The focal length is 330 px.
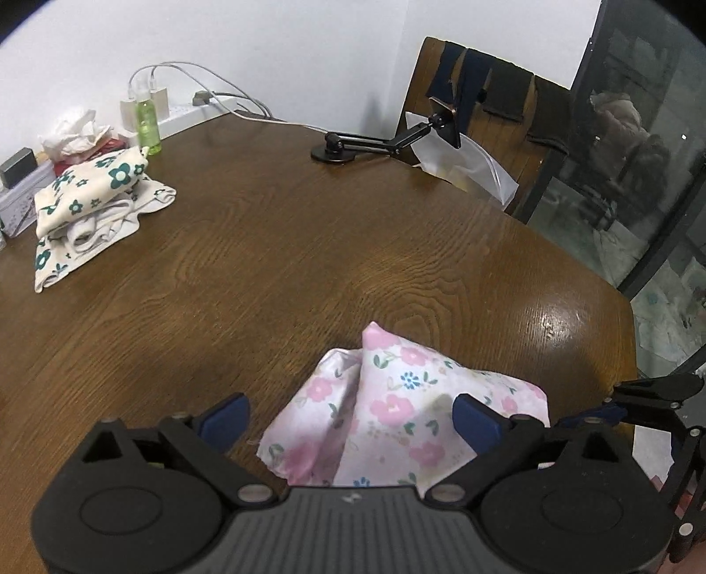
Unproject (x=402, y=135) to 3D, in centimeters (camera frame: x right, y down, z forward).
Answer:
(7.0, -26.4, 42.0)

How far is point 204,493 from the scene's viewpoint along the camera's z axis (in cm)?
5.5

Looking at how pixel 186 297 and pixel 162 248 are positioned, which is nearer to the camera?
pixel 186 297

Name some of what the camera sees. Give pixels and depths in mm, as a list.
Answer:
- green bottle [148,121]: 333 mm
- wooden chair [501,140]: 622 mm

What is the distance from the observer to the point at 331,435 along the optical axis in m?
0.157

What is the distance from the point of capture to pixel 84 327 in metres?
0.199

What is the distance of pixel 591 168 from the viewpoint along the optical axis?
5.670ft

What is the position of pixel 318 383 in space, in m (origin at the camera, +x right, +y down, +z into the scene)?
(-0.019, 0.035, 0.172)

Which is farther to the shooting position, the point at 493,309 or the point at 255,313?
the point at 493,309

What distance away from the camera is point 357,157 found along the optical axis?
15.71 inches

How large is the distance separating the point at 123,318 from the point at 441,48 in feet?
2.750

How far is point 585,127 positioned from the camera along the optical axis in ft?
5.153

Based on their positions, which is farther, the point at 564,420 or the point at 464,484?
the point at 564,420

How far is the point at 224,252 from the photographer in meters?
0.265

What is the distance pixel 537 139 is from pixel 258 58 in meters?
0.612

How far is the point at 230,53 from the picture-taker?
0.433 m

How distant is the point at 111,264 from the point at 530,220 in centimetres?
181.2

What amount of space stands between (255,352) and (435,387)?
0.395 ft
